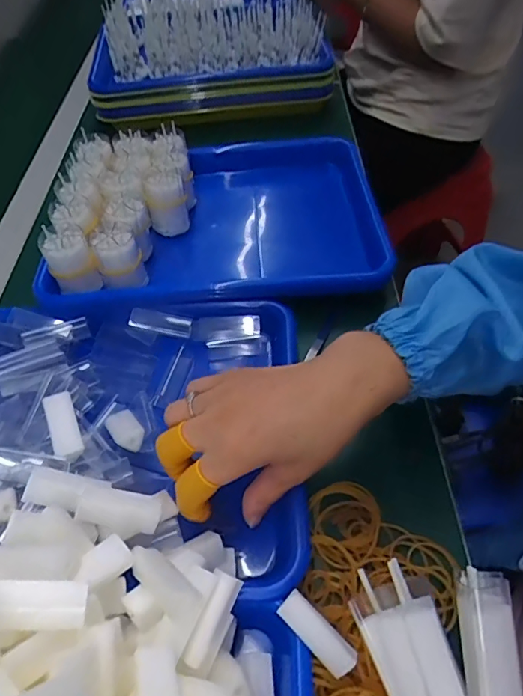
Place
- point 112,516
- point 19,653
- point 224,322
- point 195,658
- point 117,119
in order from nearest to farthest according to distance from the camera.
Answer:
point 19,653 → point 195,658 → point 112,516 → point 224,322 → point 117,119

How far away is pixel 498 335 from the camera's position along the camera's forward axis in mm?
293

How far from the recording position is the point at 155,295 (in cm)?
44.5

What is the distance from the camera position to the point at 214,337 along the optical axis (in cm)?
44.1

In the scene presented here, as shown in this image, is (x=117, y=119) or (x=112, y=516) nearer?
(x=112, y=516)

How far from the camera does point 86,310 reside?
17.72 inches

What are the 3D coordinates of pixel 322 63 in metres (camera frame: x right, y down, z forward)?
(0.090, -0.421, 0.727)

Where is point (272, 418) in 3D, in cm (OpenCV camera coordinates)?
(0.6, 4.0, 27.7)

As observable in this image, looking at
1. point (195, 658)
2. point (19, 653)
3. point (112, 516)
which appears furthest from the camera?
point (112, 516)

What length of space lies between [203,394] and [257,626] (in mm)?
144

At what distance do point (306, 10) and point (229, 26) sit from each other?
0.387ft

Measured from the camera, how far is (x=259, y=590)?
285 millimetres

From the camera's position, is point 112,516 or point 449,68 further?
point 449,68

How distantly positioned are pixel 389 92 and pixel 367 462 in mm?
869

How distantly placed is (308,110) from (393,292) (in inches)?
15.62

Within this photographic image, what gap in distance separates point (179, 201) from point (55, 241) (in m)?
0.137

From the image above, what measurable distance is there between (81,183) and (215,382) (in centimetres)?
30.0

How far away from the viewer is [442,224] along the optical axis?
121.5cm

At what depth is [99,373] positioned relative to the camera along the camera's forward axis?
0.408 metres

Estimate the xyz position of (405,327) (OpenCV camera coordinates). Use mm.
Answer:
(90, -13, 308)

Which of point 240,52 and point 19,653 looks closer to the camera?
point 19,653

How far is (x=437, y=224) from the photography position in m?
1.204

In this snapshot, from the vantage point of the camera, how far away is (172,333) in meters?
0.442
